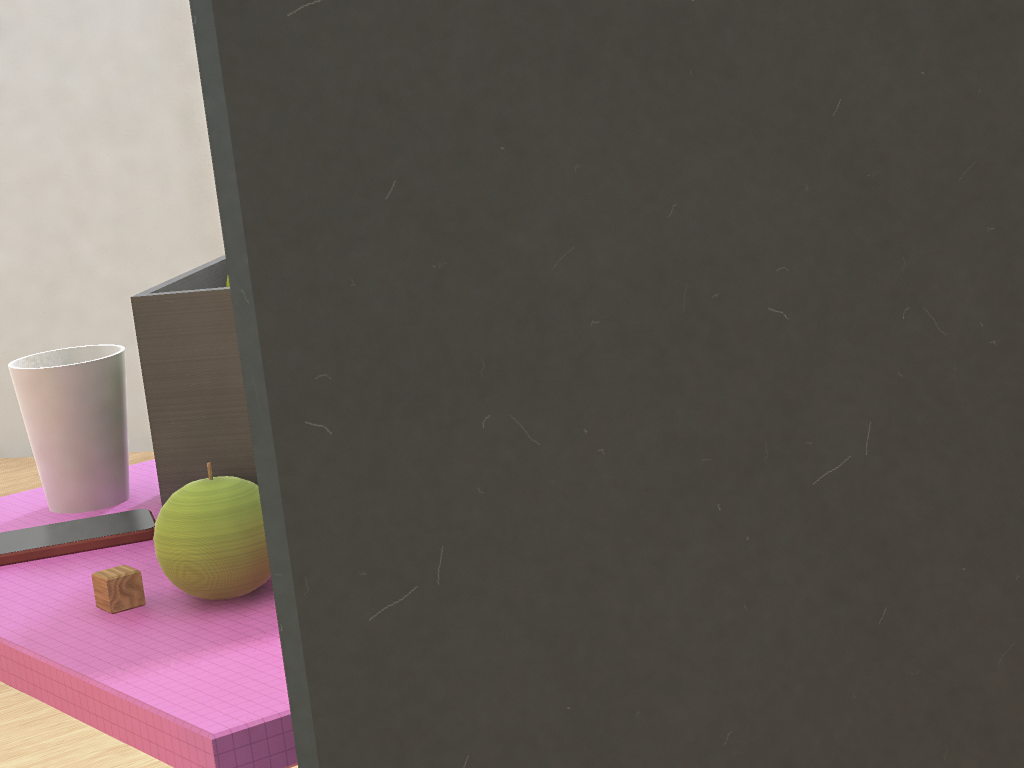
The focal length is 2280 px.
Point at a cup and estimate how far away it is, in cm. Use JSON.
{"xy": [77, 424], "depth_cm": 162.2}
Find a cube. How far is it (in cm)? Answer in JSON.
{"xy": [118, 589], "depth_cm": 136.1}
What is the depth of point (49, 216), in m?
5.59
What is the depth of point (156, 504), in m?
1.64
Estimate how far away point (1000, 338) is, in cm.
123.3
